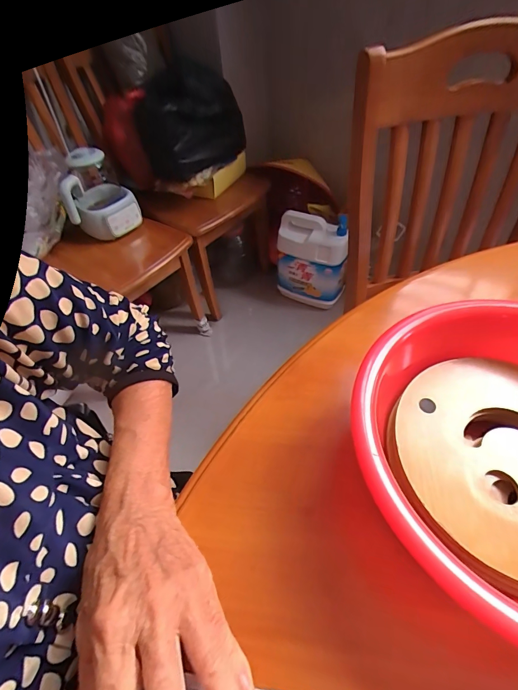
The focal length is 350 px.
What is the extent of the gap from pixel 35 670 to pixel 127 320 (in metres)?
0.25

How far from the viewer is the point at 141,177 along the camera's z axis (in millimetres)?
1192

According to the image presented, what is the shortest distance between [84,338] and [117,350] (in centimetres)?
4.2

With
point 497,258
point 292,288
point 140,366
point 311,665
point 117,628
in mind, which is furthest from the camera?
point 292,288

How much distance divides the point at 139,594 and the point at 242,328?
4.311 feet

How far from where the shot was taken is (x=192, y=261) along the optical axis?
1.18 metres

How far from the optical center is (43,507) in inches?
8.73

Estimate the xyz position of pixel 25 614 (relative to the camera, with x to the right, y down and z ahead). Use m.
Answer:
(-0.131, 0.151, 0.198)

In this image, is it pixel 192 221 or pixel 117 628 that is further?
pixel 192 221

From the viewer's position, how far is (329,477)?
0.28 m

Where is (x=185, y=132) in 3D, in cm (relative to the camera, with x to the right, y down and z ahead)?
(-22.1, -64.2, 106.5)

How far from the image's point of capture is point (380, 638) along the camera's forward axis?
0.21 m

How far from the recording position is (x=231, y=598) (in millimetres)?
233

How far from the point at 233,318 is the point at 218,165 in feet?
1.95

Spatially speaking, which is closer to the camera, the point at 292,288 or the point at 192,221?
the point at 192,221

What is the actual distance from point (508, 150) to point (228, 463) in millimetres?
798

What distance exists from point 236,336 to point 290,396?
3.808 feet

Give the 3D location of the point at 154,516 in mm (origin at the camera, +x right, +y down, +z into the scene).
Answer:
(-72, 119, 244)

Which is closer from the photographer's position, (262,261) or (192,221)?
(192,221)

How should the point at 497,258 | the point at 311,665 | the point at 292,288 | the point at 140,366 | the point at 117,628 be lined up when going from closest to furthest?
the point at 117,628, the point at 311,665, the point at 140,366, the point at 497,258, the point at 292,288

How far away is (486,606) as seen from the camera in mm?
167

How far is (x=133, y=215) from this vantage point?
42.72 inches

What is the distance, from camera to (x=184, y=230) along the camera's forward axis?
3.696 ft
